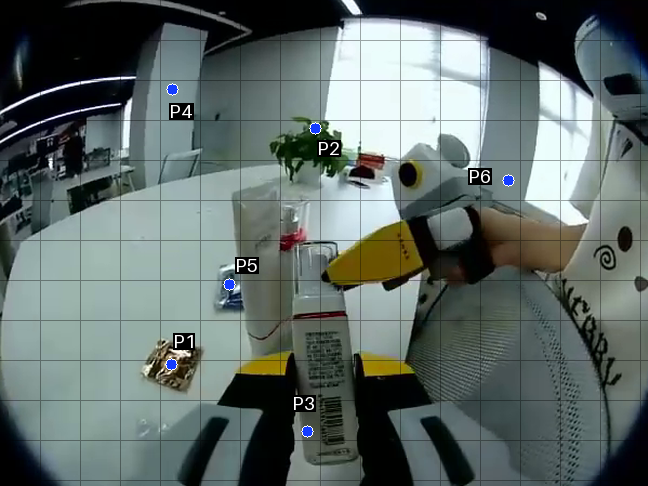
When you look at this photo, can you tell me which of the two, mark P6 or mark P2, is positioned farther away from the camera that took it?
Mark P6
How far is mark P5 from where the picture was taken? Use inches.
13.3 inches
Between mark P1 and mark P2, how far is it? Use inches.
43.3 inches
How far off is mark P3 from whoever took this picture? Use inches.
3.4 inches
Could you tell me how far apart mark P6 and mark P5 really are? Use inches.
104.7 inches
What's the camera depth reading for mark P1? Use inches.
7.5 inches
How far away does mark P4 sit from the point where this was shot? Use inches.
70.3 inches
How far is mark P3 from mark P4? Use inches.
123.1 inches
